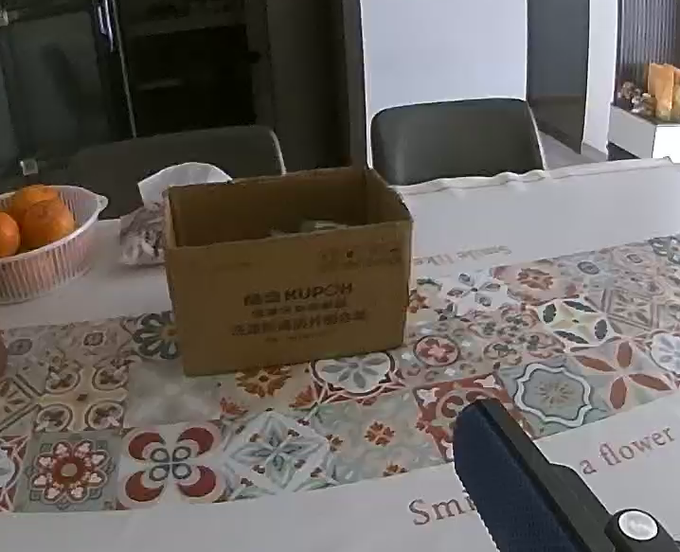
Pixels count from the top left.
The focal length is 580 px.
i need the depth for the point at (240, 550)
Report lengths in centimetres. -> About 40.1 centimetres
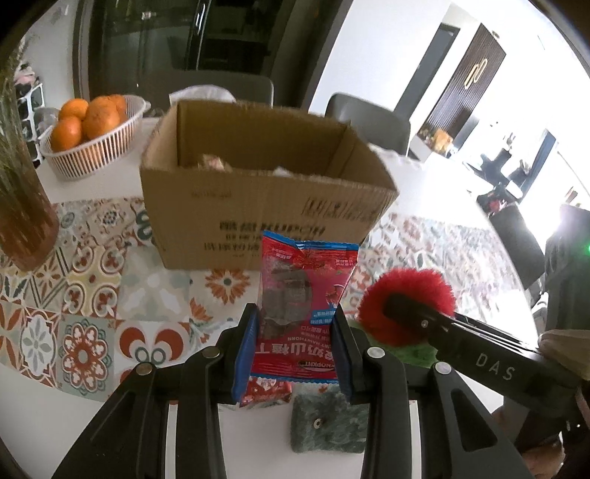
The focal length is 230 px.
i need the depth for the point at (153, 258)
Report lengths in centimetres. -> About 24.9 centimetres
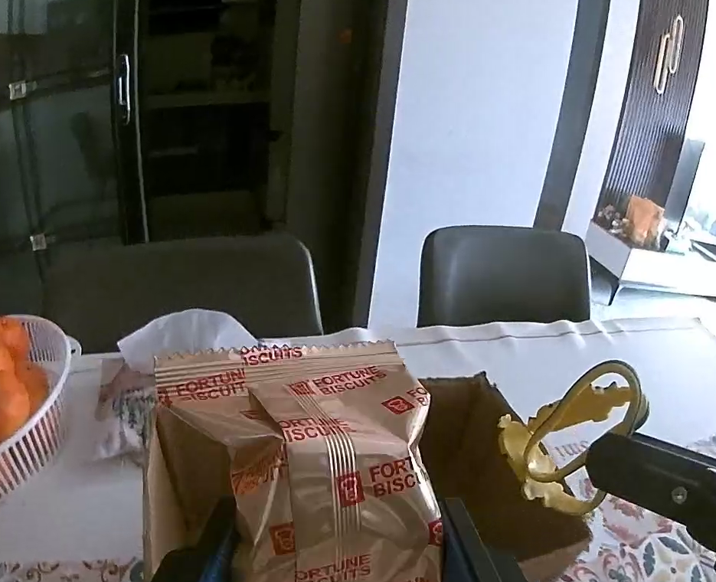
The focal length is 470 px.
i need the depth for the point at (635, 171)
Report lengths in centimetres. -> About 256.2 centimetres
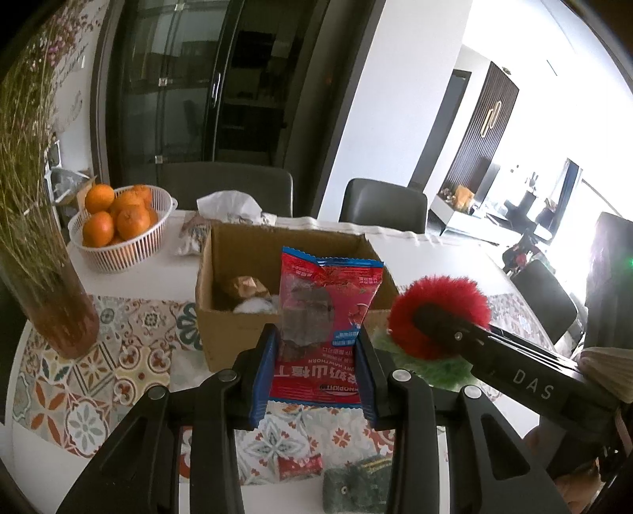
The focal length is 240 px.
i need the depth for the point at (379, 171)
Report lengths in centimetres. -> About 147.4 centimetres
